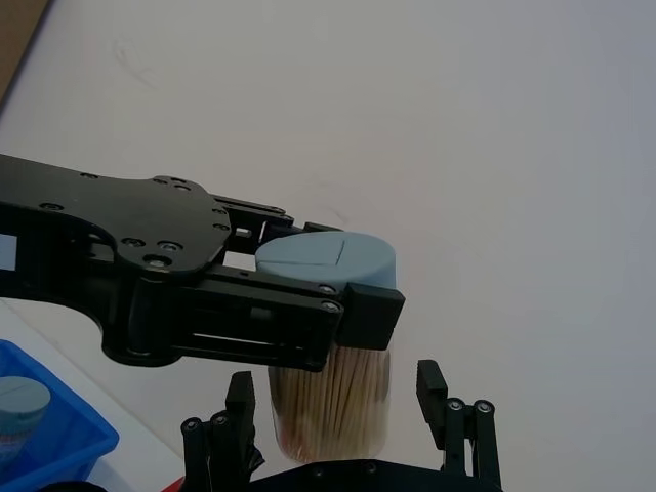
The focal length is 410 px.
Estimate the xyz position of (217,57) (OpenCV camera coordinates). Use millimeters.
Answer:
(-142, -247, 526)

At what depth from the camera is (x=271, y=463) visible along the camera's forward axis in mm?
448

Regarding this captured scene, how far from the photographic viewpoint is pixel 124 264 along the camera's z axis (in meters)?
0.10

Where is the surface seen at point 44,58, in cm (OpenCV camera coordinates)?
(-43.5, -29.0, 61.8)

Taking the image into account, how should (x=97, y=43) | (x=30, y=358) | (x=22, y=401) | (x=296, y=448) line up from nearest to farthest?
(x=296, y=448), (x=22, y=401), (x=30, y=358), (x=97, y=43)

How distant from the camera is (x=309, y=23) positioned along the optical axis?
1.607ft

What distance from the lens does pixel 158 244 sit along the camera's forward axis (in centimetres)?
11.2

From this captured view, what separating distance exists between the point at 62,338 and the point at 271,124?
415mm

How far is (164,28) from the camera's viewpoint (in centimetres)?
55.5

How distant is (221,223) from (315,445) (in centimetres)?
8.8

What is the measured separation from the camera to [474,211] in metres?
0.41

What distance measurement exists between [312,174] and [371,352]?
1.133ft

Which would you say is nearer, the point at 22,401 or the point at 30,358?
the point at 22,401

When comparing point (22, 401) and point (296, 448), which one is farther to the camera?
point (22, 401)

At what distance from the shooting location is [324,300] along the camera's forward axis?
0.12 m

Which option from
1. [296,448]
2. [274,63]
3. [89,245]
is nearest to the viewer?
[89,245]

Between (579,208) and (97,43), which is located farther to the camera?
(97,43)

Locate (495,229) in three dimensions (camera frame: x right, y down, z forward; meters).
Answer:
(0.170, -0.018, 0.403)

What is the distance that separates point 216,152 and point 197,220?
0.41m

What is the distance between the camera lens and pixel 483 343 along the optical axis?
395mm

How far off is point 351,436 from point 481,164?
1.126 feet

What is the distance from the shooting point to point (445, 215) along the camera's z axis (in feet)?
1.38

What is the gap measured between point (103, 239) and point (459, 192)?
37.2cm
